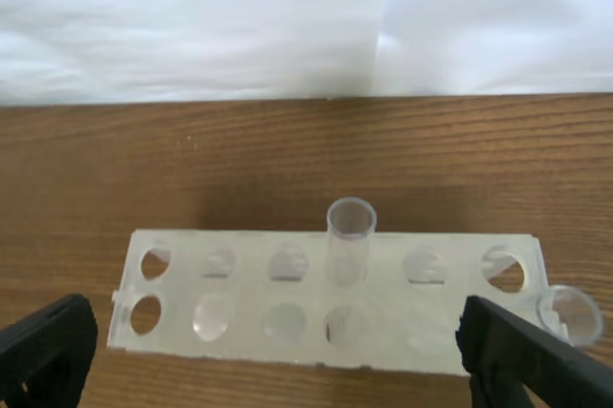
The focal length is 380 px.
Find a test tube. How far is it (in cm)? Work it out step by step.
Position in the image: (351, 214)
Endpoints: (351, 198), (351, 284)
Span in the image = 284 − 198 = 86 px
Real span ≈ 3.9 cm
Distance = focal length × real span / span in the image = 380 × 3.9 / 86 = 17.2 cm
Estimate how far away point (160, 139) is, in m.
0.32
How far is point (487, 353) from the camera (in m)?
0.08
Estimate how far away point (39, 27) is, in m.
0.28
